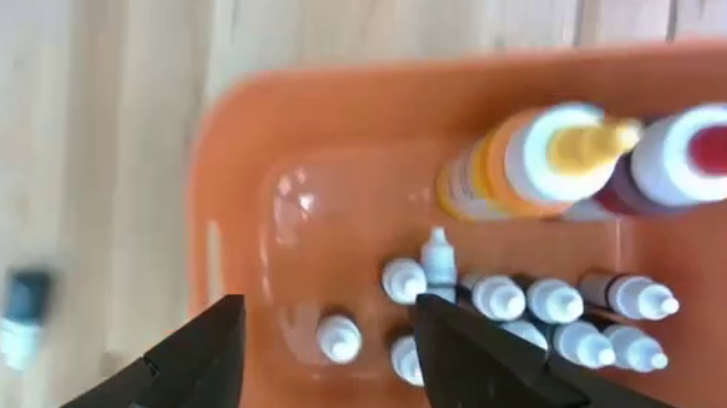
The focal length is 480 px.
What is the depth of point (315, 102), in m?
0.180
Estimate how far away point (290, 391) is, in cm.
22.9
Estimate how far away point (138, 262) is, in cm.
24.5
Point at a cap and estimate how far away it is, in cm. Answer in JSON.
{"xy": [587, 147], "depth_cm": 12.8}
